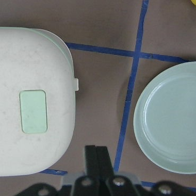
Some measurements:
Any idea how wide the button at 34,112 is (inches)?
1.0
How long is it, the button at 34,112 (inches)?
1.8
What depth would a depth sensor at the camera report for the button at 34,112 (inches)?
9.6
